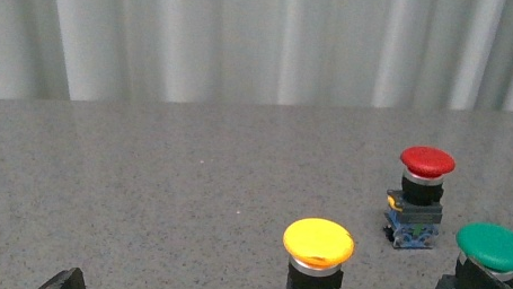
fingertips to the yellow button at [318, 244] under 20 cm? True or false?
True
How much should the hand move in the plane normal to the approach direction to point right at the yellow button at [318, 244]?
Right 4.3 cm, down 8.5 cm
